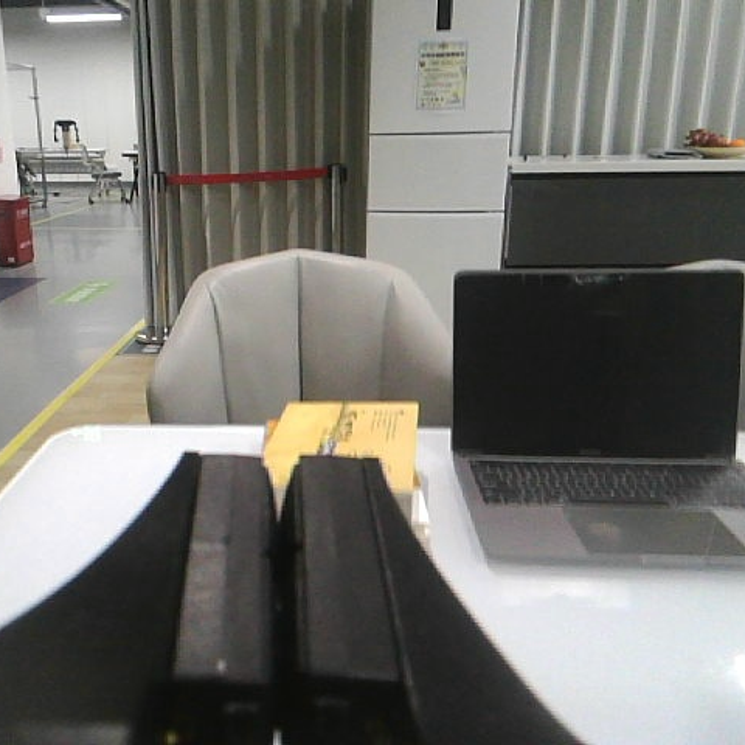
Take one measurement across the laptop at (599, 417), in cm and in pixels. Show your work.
Real size ≈ 29.6 cm
Edge pixels: (453, 417), (736, 417)
Size in the image = 736 − 453 = 283 px
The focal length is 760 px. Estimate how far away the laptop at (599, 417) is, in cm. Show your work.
Depth = focal length × real size / size in the image = 760 × 29.6 / 283 = 79.5 cm
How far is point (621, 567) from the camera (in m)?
0.643
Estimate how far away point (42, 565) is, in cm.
66.1
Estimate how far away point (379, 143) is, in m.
3.227
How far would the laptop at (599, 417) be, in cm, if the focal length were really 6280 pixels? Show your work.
Depth = focal length × real size / size in the image = 6280 × 29.6 / 283 = 656.8 cm
